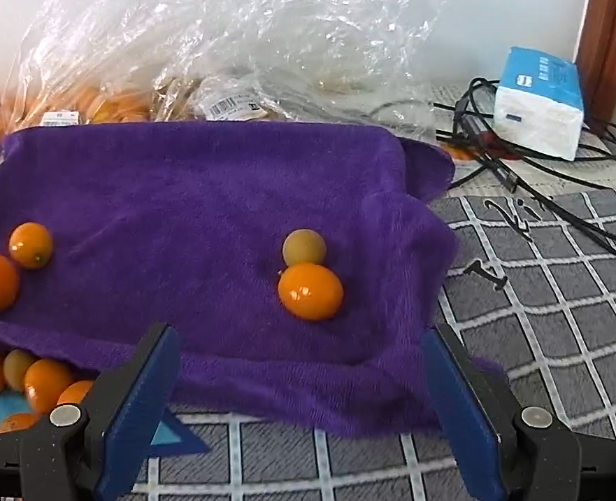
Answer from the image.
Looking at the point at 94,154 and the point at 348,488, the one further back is the point at 94,154.
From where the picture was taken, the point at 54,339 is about 8 inches away.
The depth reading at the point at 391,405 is 7 inches.
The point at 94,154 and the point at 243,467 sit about 11 inches from each other.
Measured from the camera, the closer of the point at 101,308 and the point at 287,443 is the point at 287,443.
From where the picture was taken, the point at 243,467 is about 8 inches away.
